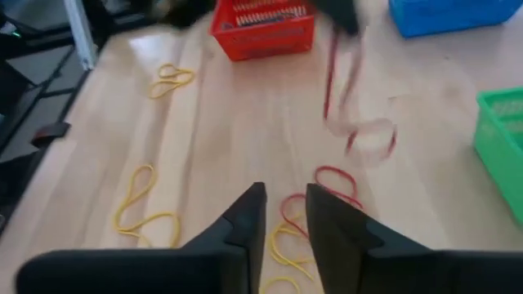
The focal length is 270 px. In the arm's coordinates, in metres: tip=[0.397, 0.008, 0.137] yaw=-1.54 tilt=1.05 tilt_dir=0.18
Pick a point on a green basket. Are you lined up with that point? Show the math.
Green basket: at (498, 140)
Where the gripper would land if lowered vertically: (316, 275)
Offset right in the image ≈ 0.152 m
Offset up in the image ≈ 0.078 m
Image right, in the arm's axes = (cos(yaw), sin(yaw)) = (cos(-1.54), sin(-1.54)) = (0.031, -1.000)
Image up, in the arm's axes = (-sin(yaw), cos(yaw)) = (1.000, 0.031)
Move = offset right × image right + offset up × image up = 0.152 × (0.031, -1.000) + 0.078 × (1.000, 0.031) = (0.083, -0.150) m
Target = tip + move = (0.397, 0.008) + (0.083, -0.150) = (0.480, -0.142) m
Length of the move = √(0.083² + (-0.150)²) = 0.171 m
Lined up (within 0.02 m)? 0.171 ≥ 0.02, so no
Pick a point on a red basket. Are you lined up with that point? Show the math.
Red basket: at (260, 28)
Where the gripper would land if lowered vertically: (316, 275)
Offset right in the image ≈ -0.033 m
Offset up in the image ≈ 0.288 m
Image right, in the arm's axes = (cos(yaw), sin(yaw)) = (cos(-1.54), sin(-1.54)) = (0.031, -1.000)
Image up, in the arm's axes = (-sin(yaw), cos(yaw)) = (1.000, 0.031)
Move = offset right × image right + offset up × image up = -0.033 × (0.031, -1.000) + 0.288 × (1.000, 0.031) = (0.287, 0.042) m
Target = tip + move = (0.397, 0.008) + (0.287, 0.042) = (0.684, 0.050) m
Length of the move = √(0.287² + 0.042²) = 0.290 m
Lined up (within 0.02 m)? 0.290 ≥ 0.02, so no
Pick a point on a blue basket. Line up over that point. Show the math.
Blue basket: at (422, 16)
Where the gripper would land if lowered vertically: (316, 275)
Offset right in the image ≈ 0.168 m
Offset up in the image ≈ 0.280 m
Image right, in the arm's axes = (cos(yaw), sin(yaw)) = (cos(-1.54), sin(-1.54)) = (0.031, -1.000)
Image up, in the arm's axes = (-sin(yaw), cos(yaw)) = (1.000, 0.031)
Move = offset right × image right + offset up × image up = 0.168 × (0.031, -1.000) + 0.280 × (1.000, 0.031) = (0.285, -0.159) m
Target = tip + move = (0.397, 0.008) + (0.285, -0.159) = (0.682, -0.151) m
Length of the move = √(0.285² + (-0.159)²) = 0.326 m
Lined up already (within 0.02 m)? 0.326 ≥ 0.02, so no
